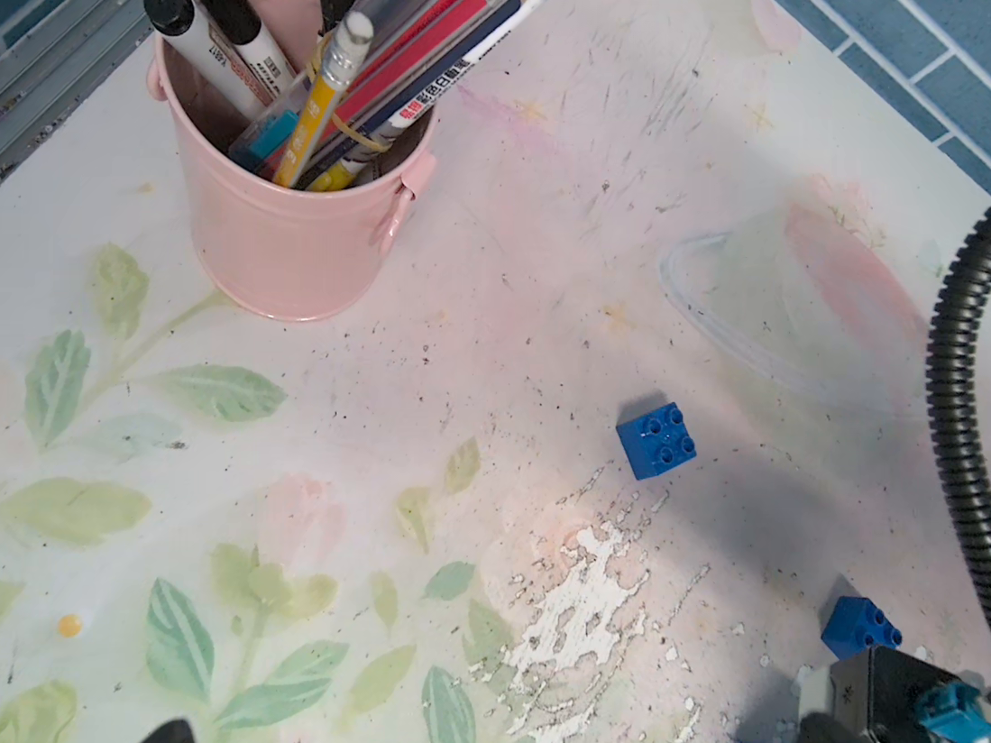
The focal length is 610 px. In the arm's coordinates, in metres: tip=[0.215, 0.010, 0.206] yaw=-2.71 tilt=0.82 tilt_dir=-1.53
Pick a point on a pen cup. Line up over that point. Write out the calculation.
Pen cup: pixel (289, 246)
Spot straight below the gripper: (332, 618)
Offset right in the image ≈ -0.033 m
Offset up in the image ≈ 0.131 m
Image right, in the arm's axes = (cos(yaw), sin(yaw)) = (cos(-2.71), sin(-2.71)) = (-0.908, -0.418)
Image up, in the arm's axes = (-sin(yaw), cos(yaw)) = (0.418, -0.908)
Move = offset right × image right + offset up × image up = -0.033 × (-0.908, -0.418) + 0.131 × (0.418, -0.908) = (0.085, -0.105) m
Goal = tip + move = (0.215, 0.010) + (0.085, -0.105) = (0.300, -0.095) m
Length of the move = √(0.085² + (-0.105)²) = 0.135 m
Already lined up (within 0.02 m)? 0.135 ≥ 0.02, so no
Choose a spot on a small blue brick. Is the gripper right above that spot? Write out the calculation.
Small blue brick: pixel (656, 438)
Spot straight below the gripper: (332, 618)
Offset right in the image ≈ 0.168 m
Offset up in the image ≈ 0.083 m
Image right, in the arm's axes = (cos(yaw), sin(yaw)) = (cos(-2.71), sin(-2.71)) = (-0.908, -0.418)
Image up, in the arm's axes = (-sin(yaw), cos(yaw)) = (0.418, -0.908)
Move = offset right × image right + offset up × image up = 0.168 × (-0.908, -0.418) + 0.083 × (0.418, -0.908) = (-0.118, -0.146) m
Goal = tip + move = (0.215, 0.010) + (-0.118, -0.146) = (0.097, -0.136) m
Length of the move = √((-0.118)² + (-0.146)²) = 0.188 m
Lined up (within 0.02 m)? 0.188 ≥ 0.02, so no
